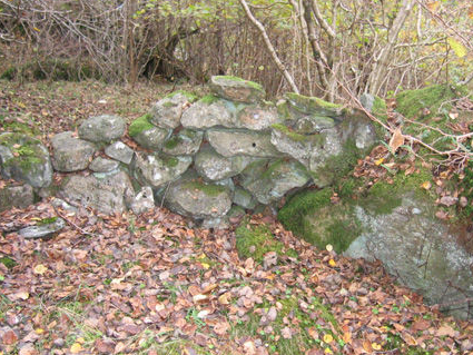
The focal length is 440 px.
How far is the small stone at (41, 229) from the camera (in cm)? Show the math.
Endpoints: (22, 237), (64, 221)
Actual size ~ 37.9 cm
Size in pixels = sqrt((64 - 22)**2 + (237 - 221)**2) = 45 px
Depth = focal length * actual size / size in pixels = 440 * 37.9 / 45 = 370.6 cm
